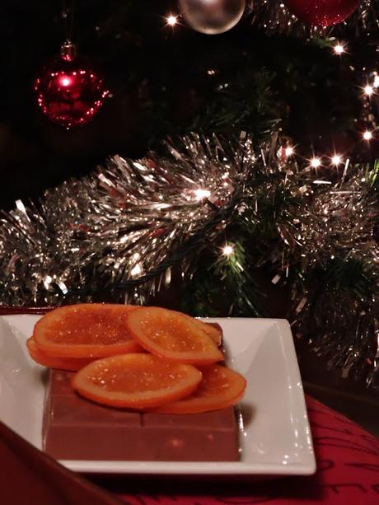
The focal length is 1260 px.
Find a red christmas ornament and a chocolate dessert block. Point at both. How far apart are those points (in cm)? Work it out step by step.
Red christmas ornament: pixel (69, 89), depth ≈ 93.0 cm
Chocolate dessert block: pixel (131, 431), depth ≈ 61.8 cm
Difference across the image ≈ 21.7 cm
Depth difference = 93.0 − 61.8 = 31.2 cm
Distance = √(difference across the image² + depth difference²) = √(21.7² + 31.2²) = 38.0 cm
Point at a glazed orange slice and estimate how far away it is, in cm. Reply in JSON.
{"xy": [136, 381], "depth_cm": 63.0}
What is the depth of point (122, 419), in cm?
62.2
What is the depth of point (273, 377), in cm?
69.4
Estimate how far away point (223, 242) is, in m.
0.896
